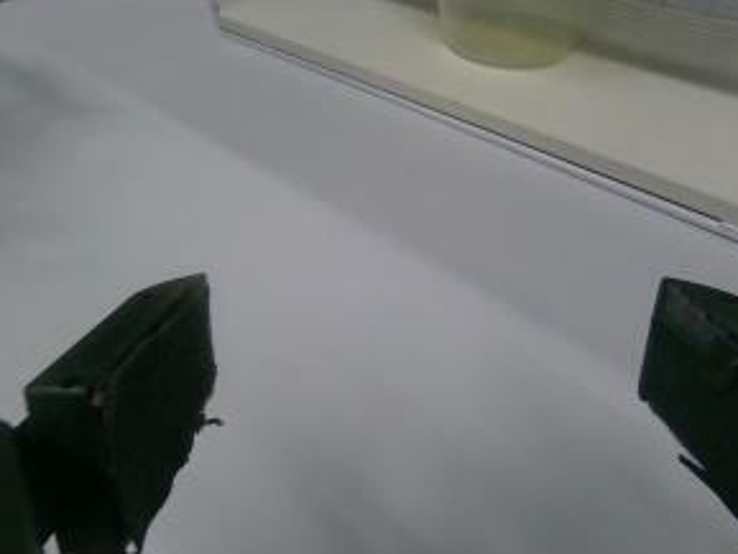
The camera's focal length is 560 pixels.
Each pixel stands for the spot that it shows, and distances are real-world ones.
Going straight from the spot at (427, 409) to the spot at (6, 146) covers 11 inches.
The spot at (466, 131) and the spot at (721, 547) sit about 8 inches from each other.
Going straight from the spot at (534, 164) to the spot at (39, 49) covers 14 inches.
Relative to the camera, the spot at (6, 146) sits at a depth of 12 inches.
The spot at (427, 409) lies at roughly 7 inches from the camera.
The spot at (39, 49) has a depth from the camera of 15 inches.
The picture puts the spot at (466, 131) at a depth of 11 inches.
